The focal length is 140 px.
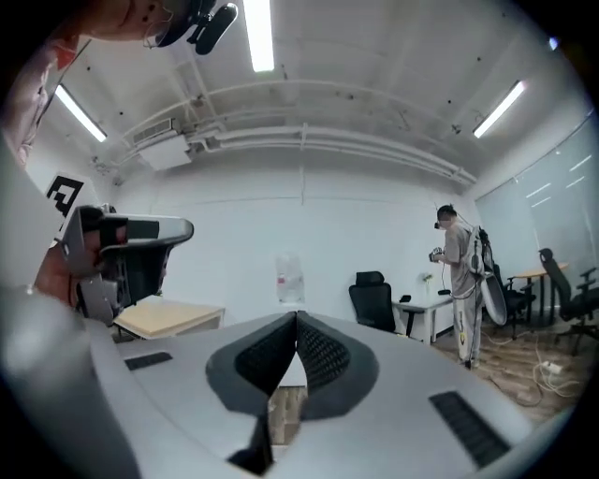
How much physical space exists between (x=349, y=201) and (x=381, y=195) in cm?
57.8

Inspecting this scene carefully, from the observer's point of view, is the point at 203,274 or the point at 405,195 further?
the point at 405,195

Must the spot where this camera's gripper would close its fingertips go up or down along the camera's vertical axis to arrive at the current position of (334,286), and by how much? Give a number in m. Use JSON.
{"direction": "down", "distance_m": 0.442}

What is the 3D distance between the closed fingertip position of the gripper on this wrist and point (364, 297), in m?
1.57

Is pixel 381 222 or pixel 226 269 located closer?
pixel 226 269

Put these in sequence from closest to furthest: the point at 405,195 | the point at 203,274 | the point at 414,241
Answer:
1. the point at 203,274
2. the point at 414,241
3. the point at 405,195

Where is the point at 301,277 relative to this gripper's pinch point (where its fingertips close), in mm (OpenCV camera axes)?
(33, 299, 1320)

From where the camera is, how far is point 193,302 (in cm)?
141.2

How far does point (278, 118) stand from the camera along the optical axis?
177.5 cm

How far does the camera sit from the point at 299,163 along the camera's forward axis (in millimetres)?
1979

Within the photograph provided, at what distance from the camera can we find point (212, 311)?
1.21m

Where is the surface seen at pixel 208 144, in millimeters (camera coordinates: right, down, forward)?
(-1236, -1341, 1500)

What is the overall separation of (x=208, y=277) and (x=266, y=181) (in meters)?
1.46

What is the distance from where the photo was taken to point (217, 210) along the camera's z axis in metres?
1.73

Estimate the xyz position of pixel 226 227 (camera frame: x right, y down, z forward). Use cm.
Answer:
(-91.2, -19.3, 167.1)

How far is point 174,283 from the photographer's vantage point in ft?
4.75

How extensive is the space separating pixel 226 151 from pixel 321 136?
1.64m

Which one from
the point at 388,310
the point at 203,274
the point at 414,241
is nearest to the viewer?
the point at 388,310

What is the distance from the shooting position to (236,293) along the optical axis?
1.48m

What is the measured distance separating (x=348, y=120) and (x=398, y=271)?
97.37 inches

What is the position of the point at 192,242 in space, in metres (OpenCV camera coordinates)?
(-1.395, -0.005, 1.596)

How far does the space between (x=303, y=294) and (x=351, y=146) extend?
191.4 cm

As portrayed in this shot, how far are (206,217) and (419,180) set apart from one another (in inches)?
144.59

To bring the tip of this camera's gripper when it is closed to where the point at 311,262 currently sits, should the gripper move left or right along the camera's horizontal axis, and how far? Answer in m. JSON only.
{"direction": "right", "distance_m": 0.143}

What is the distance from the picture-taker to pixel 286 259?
4.515ft

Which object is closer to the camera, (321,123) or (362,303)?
(362,303)

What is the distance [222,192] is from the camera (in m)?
1.81
